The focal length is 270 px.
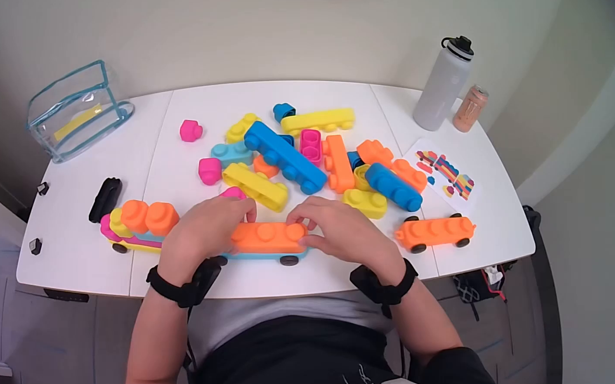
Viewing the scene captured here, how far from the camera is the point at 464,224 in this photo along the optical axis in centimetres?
50.0

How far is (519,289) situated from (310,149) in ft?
5.298

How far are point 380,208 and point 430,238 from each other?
4.69 inches

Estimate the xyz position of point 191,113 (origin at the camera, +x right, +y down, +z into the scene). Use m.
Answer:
(-0.301, -0.216, 0.639)

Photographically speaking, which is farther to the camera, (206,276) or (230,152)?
(230,152)

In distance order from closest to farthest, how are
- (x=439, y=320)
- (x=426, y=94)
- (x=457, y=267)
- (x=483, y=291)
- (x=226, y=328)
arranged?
(x=439, y=320), (x=226, y=328), (x=457, y=267), (x=426, y=94), (x=483, y=291)

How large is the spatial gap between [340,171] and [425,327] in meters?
0.323

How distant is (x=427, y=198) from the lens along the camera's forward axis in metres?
0.570

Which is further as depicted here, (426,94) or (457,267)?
(426,94)

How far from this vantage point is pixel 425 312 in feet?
1.084

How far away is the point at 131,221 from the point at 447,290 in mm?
1409

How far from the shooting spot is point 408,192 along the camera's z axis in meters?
0.494

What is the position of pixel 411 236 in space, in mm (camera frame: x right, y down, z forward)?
(201, 82, 477)

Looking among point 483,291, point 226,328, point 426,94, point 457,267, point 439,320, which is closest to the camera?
point 439,320

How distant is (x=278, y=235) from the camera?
0.407 meters

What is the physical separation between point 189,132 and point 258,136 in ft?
0.640

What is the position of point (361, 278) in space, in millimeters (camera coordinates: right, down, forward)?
(84, 129, 382)

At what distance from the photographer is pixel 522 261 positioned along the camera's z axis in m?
1.255

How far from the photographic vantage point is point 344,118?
634 mm

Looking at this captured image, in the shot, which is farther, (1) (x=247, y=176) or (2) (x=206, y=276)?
(1) (x=247, y=176)

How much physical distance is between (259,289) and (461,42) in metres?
0.706

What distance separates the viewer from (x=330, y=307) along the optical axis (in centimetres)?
46.7

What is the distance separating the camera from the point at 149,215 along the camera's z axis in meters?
0.329
